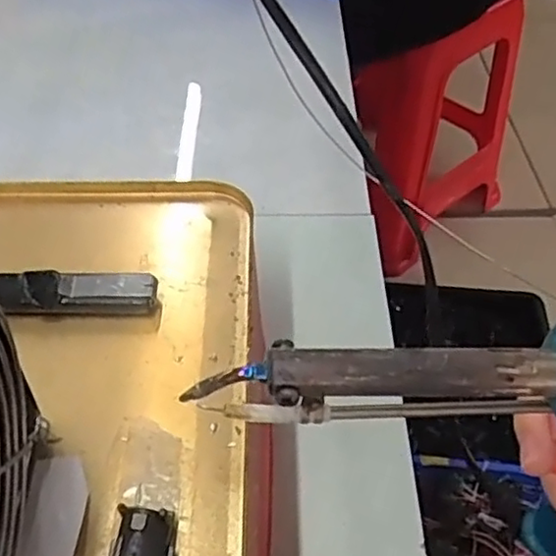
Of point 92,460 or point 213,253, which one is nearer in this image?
point 92,460

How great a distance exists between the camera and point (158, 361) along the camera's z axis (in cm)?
23.9

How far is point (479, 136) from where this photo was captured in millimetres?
1469

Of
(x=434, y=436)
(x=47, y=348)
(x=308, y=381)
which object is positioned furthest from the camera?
(x=434, y=436)

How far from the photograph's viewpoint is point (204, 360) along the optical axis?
24.0 centimetres

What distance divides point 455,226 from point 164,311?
1.313 m

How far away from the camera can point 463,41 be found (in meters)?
1.118

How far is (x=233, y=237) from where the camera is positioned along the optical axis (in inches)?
10.93

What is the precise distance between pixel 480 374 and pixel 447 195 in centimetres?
131.1

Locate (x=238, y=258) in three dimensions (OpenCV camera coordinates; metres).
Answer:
(-0.017, -0.008, 0.270)

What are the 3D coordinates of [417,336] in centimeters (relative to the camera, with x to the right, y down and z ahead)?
(23.1, 9.8, 114.7)

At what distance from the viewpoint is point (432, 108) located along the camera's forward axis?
122.8cm

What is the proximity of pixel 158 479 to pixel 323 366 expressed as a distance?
0.069 m

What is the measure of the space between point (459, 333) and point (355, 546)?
1001 millimetres

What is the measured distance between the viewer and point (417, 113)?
1230 mm

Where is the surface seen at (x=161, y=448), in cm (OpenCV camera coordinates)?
(-3.8, 5.6, 21.7)

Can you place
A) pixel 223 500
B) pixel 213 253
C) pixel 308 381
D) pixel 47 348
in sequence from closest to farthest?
1. pixel 308 381
2. pixel 223 500
3. pixel 47 348
4. pixel 213 253

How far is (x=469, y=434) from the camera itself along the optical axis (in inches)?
41.08

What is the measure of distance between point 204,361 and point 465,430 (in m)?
0.894

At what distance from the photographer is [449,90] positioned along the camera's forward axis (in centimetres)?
143.7

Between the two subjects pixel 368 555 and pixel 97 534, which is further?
pixel 368 555

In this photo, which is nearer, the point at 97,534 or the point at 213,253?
the point at 97,534

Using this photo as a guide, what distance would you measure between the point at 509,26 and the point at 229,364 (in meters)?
1.104
